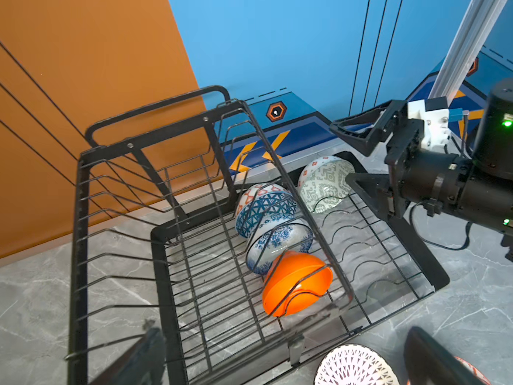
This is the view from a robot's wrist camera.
From the camera's viewpoint, is the gripper to the left of the pale green bowl @ (323,185)? Write 1 for yes and 0 for no. -> 1
is the blue geometric bowl @ (266,209) left of the gripper? Write 1 for yes and 0 for no. -> 1
Which lateral direction should the end effector move to line up with the plain orange bowl @ (295,284)? -> right
Which direction on screen, down or up, brings the pale green bowl @ (323,185) to the plain orange bowl @ (295,284)? -> down
